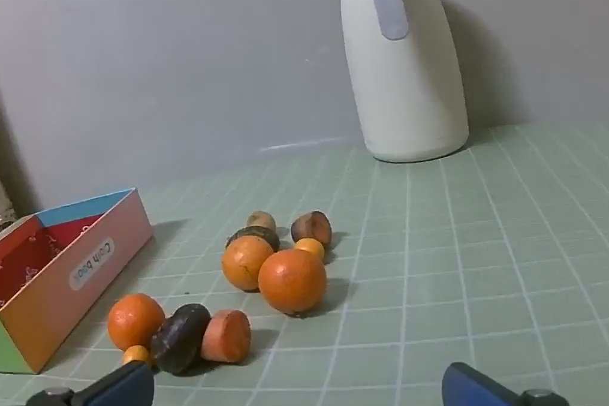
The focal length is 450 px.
Q: Horizontally in the image, is the box located at column 18, row 297 on the left or the right of the brownish fruit located at column 311, row 224?
A: left
Q: For grasp planning: is the width of the orange located at column 292, row 281 less than 2 cm? (yes/no)
A: no
Q: in this photo, which way does the orange located at column 292, row 281 have to slide to end up at the box located at column 18, row 297: right or left?
A: left
Q: In the image, is the brownish fruit located at column 311, row 224 down or up with respect to the box located at column 18, row 297?
A: up
